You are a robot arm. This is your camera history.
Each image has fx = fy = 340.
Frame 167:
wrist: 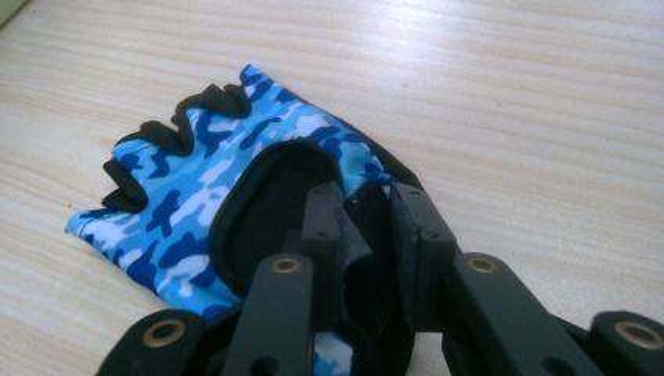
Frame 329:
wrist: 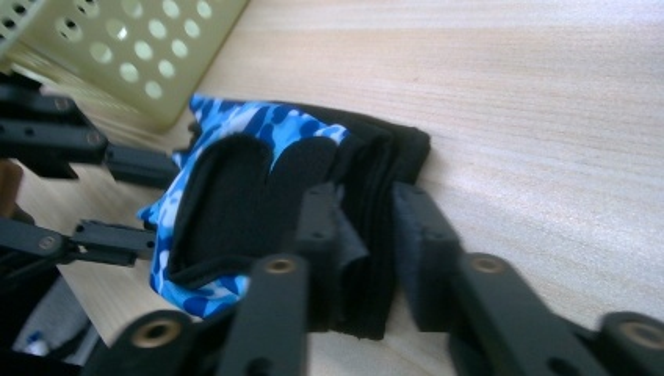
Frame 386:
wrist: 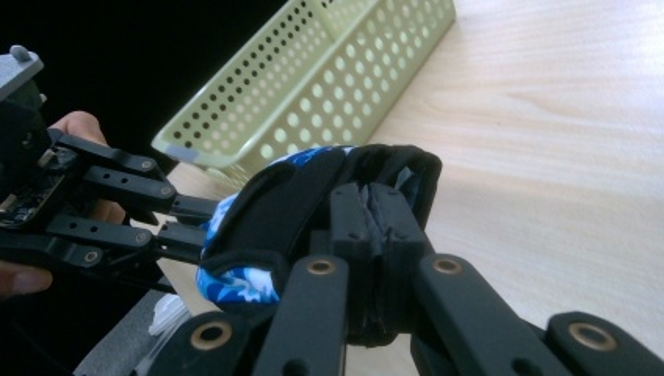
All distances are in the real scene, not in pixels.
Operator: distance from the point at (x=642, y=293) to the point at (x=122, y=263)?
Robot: I get 22.5 cm.
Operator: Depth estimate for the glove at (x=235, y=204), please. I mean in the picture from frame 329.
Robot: It's about 11.9 cm away.
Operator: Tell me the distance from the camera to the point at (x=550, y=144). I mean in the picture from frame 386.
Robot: It's 19.8 cm away.
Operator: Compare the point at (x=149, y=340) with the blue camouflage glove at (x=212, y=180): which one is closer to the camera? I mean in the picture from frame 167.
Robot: The nearer one is the point at (x=149, y=340).
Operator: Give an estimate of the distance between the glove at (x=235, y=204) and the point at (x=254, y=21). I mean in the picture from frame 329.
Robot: Roughly 15.3 cm in a straight line.
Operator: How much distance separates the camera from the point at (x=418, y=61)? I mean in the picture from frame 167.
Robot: Depth: 15.8 cm.
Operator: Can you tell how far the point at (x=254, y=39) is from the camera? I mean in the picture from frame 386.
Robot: Its depth is about 41.4 cm.
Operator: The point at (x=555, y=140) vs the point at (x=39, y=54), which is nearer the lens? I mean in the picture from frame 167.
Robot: It looks like the point at (x=555, y=140) is nearer.
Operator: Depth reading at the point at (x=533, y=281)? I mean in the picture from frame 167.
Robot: About 11.0 cm.
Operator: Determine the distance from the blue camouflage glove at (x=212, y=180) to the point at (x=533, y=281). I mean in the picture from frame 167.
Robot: It's about 11.1 cm.
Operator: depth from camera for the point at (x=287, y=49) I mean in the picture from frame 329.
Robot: Close to 18.9 cm.
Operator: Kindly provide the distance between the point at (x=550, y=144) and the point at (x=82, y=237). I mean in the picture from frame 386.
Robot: I get 25.3 cm.
